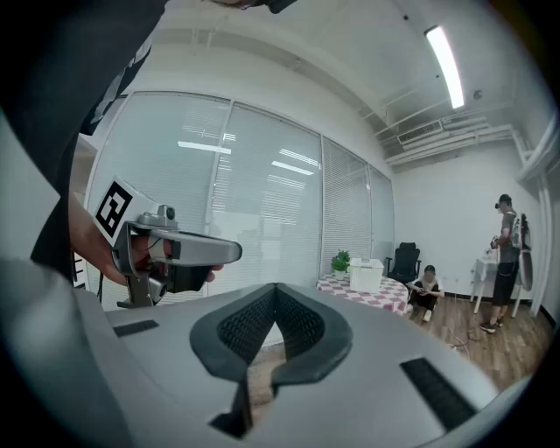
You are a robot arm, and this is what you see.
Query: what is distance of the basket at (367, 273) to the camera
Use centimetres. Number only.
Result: 84.6
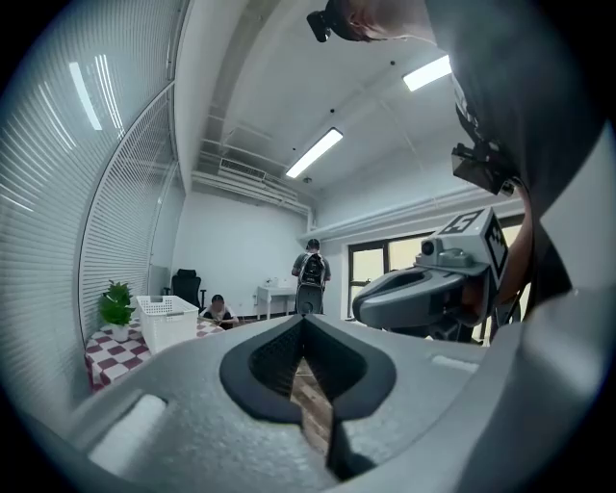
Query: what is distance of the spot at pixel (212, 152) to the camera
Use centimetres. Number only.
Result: 243.1
